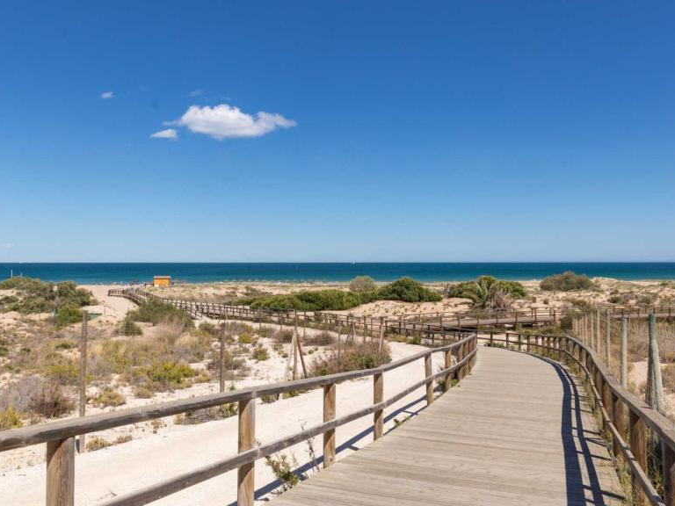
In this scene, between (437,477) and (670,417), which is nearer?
(437,477)

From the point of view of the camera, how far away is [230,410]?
1492cm

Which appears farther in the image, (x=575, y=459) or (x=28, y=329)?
(x=28, y=329)

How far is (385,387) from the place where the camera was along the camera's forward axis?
18.0m

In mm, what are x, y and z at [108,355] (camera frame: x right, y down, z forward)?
(-8831, 3956, 21316)

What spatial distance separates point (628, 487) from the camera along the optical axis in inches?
220

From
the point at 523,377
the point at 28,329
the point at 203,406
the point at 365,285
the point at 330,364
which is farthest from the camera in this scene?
the point at 365,285

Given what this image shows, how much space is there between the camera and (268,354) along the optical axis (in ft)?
85.7

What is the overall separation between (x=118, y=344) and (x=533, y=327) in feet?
92.5

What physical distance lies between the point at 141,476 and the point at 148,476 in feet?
0.40

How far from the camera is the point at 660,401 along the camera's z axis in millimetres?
6582

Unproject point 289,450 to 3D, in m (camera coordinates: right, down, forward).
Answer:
(-0.88, 3.63, 10.26)

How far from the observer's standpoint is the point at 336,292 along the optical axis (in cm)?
5480

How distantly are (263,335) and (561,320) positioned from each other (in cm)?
2104

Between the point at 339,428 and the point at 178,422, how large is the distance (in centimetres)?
406

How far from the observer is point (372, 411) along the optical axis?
24.8 feet

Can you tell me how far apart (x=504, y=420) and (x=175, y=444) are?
21.2 feet

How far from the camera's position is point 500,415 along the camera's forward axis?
9.83m

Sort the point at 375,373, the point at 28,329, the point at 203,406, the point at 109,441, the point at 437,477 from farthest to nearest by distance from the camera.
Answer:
the point at 28,329 > the point at 109,441 > the point at 375,373 > the point at 437,477 > the point at 203,406

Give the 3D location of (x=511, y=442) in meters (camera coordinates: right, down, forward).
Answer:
(2.42, 2.63, 7.84)

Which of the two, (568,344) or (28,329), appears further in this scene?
(28,329)

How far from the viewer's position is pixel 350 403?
49.6 ft

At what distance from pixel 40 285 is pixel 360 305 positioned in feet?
125
